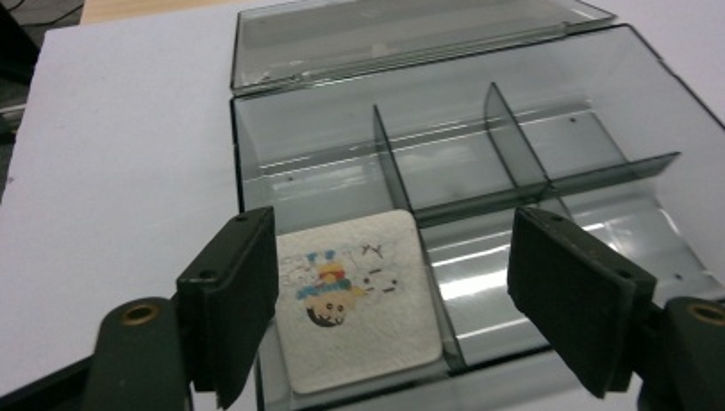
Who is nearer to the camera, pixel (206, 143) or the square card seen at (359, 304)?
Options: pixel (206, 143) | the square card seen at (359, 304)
the square card seen at (359, 304)

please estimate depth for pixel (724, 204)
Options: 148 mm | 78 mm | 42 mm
148 mm

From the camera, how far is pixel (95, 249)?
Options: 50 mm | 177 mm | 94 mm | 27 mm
177 mm

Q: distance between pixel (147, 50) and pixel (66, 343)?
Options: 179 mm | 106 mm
179 mm

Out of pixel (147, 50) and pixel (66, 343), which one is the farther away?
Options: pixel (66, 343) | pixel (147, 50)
pixel (147, 50)

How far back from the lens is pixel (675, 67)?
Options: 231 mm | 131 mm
231 mm

